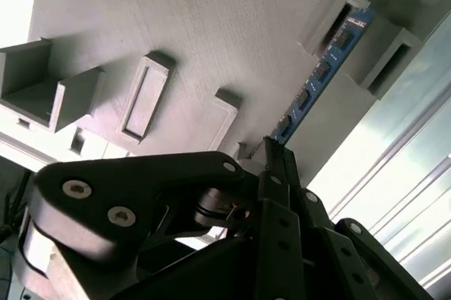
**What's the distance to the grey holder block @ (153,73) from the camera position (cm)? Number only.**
18.7

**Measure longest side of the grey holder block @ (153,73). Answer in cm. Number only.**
5.8

